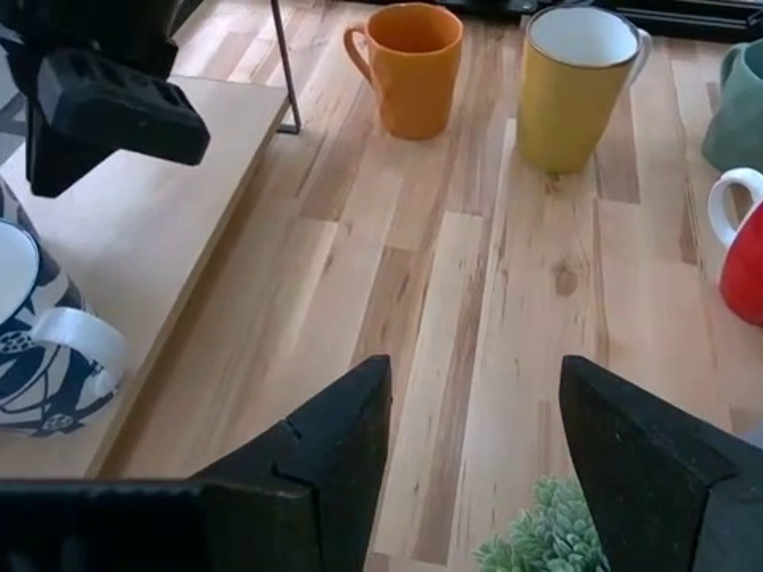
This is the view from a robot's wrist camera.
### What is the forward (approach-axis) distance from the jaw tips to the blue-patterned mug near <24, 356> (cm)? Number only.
10.6

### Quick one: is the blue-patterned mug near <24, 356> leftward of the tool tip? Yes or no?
yes

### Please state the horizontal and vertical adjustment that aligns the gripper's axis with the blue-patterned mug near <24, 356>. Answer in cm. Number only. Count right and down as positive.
-19.4, 5.0

